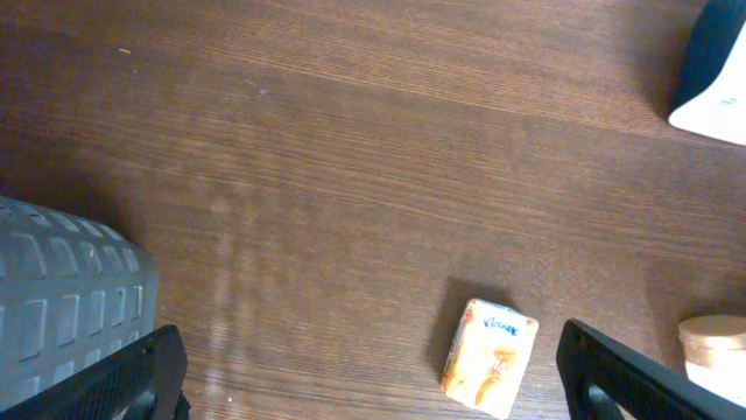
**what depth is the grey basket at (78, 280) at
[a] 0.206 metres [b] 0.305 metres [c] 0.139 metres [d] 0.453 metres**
a

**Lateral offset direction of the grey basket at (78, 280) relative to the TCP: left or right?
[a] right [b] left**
b

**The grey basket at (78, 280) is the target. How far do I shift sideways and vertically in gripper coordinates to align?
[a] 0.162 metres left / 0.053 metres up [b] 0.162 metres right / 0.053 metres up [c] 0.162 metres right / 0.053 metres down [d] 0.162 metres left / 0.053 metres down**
d

